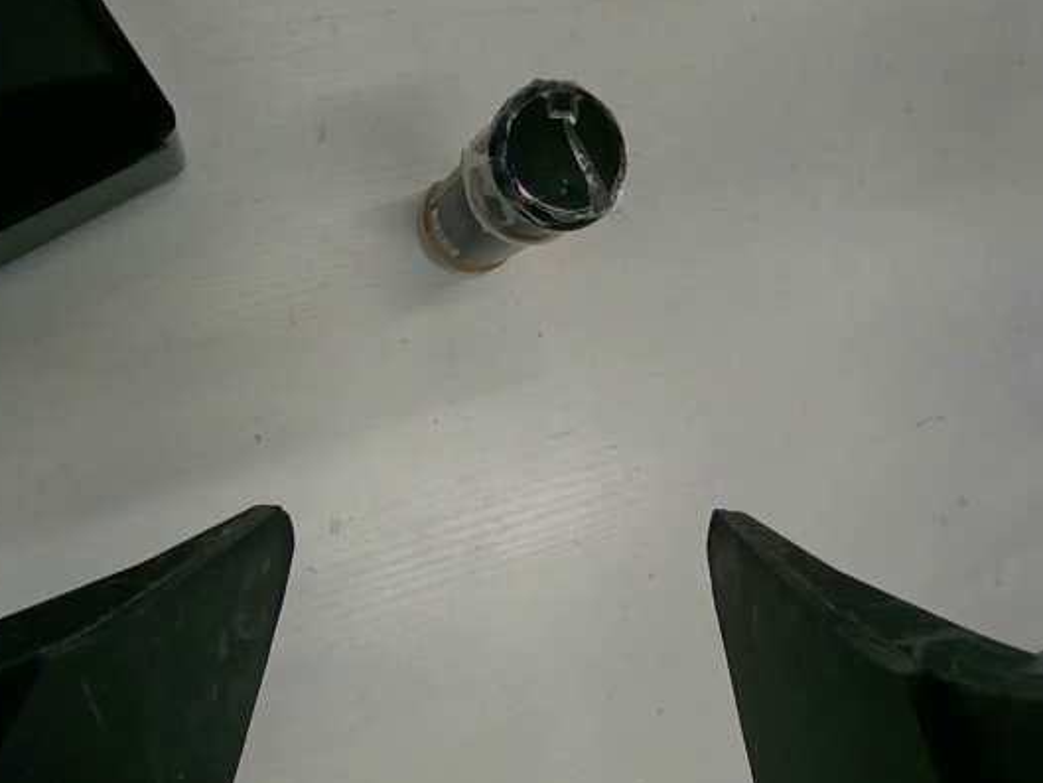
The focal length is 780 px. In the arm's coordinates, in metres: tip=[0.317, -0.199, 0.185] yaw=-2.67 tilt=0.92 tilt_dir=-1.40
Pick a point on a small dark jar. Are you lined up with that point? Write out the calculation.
Small dark jar: at (521, 170)
Where the gripper would land if lowered vertically: (359, 472)
Error right in the picture ≈ 0.027 m
Error up in the picture ≈ 0.088 m
Picture right, in the arm's axes = (cos(yaw), sin(yaw)) = (cos(-2.67), sin(-2.67)) = (-0.891, -0.454)
Picture up, in the arm's axes = (-sin(yaw), cos(yaw)) = (0.454, -0.891)
Move = error right × picture right + error up × picture up = 0.027 × (-0.891, -0.454) + 0.088 × (0.454, -0.891) = (0.016, -0.091) m
Goal = tip + move = (0.317, -0.199) + (0.016, -0.091) = (0.333, -0.290) m
Distance to move = √(0.016² + (-0.091)²) = 0.092 m
Lined up (within 0.02 m)? 0.092 ≥ 0.02, so no
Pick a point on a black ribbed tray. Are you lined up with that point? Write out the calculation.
Black ribbed tray: at (8, 75)
Where the gripper would land if lowered vertically: (359, 472)
Error right in the picture ≈ -0.109 m
Error up in the picture ≈ 0.119 m
Picture right, in the arm's axes = (cos(yaw), sin(yaw)) = (cos(-2.67), sin(-2.67)) = (-0.891, -0.454)
Picture up, in the arm's axes = (-sin(yaw), cos(yaw)) = (0.454, -0.891)
Move = error right × picture right + error up × picture up = -0.109 × (-0.891, -0.454) + 0.119 × (0.454, -0.891) = (0.151, -0.057) m
Goal = tip + move = (0.317, -0.199) + (0.151, -0.057) = (0.468, -0.256) m
Distance to move = √(0.151² + (-0.057)²) = 0.161 m
Lined up (within 0.02 m)? 0.161 ≥ 0.02, so no
